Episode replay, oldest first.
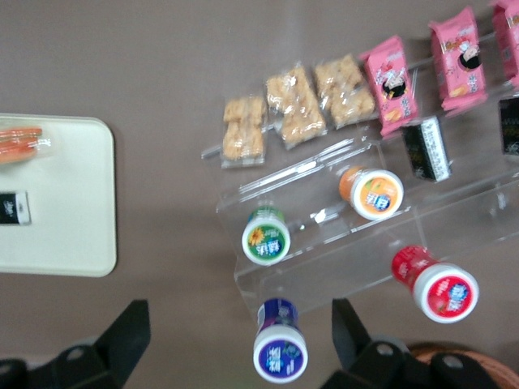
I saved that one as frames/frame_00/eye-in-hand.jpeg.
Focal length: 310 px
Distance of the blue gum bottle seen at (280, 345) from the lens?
approx. 312 mm
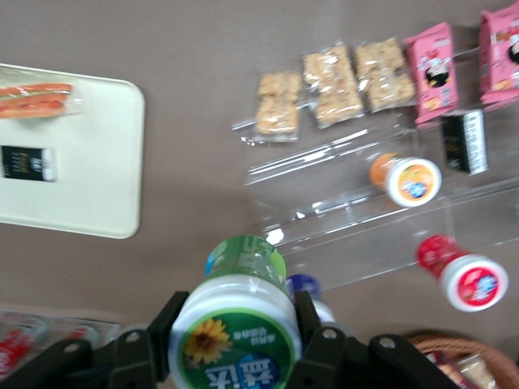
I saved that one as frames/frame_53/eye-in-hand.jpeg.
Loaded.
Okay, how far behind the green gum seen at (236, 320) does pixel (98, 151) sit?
approx. 408 mm
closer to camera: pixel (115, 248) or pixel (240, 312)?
pixel (240, 312)
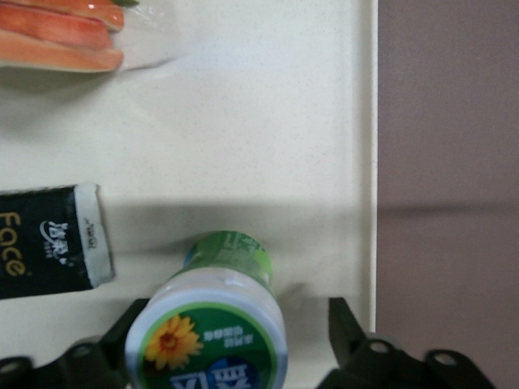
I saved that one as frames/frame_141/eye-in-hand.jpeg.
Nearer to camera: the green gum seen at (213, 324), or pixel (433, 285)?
the green gum seen at (213, 324)
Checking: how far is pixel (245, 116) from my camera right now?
approx. 175 mm
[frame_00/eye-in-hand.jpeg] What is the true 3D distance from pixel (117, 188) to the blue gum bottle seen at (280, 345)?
approx. 377 mm
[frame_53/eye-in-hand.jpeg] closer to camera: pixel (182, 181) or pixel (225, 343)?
pixel (225, 343)
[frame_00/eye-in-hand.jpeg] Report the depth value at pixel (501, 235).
approx. 524 mm
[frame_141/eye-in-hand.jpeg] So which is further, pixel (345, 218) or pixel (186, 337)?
pixel (345, 218)
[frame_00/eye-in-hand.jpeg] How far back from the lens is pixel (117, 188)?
approx. 527 mm
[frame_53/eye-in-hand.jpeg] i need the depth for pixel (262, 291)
approx. 124 mm
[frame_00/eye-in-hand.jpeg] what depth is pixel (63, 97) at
approx. 506 mm
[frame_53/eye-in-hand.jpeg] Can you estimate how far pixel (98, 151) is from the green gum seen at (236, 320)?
approx. 504 mm
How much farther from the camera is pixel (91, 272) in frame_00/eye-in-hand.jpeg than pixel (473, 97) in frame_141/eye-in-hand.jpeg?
366 mm
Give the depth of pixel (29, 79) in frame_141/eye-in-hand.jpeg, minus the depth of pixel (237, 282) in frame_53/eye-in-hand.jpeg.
43 mm
